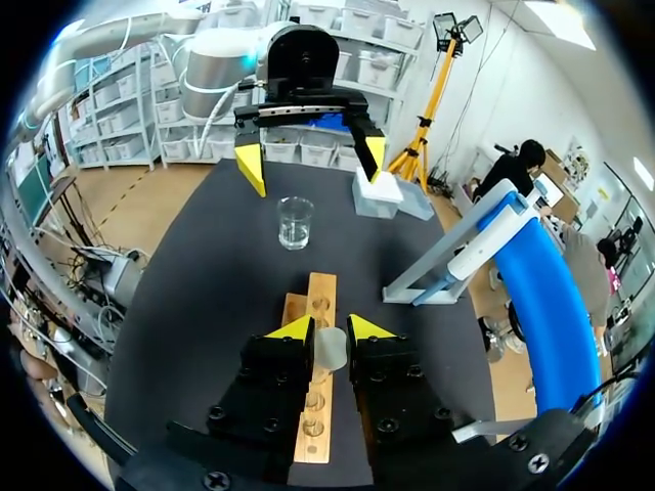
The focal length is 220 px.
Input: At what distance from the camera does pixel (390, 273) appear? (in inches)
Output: In camera coordinates, pixel (390, 273) has a depth of 16in.
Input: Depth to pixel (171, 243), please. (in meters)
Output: Pixel (171, 243) is at a depth of 0.36m.
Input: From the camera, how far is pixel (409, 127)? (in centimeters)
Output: From the viewpoint of this photo, pixel (409, 127) is 199cm away.
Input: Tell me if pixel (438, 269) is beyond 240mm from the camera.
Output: Yes.
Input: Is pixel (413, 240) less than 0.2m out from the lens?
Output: No.
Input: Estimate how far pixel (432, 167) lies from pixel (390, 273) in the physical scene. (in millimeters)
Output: Pixel (390, 273) and pixel (432, 167) sit about 2389mm from each other.
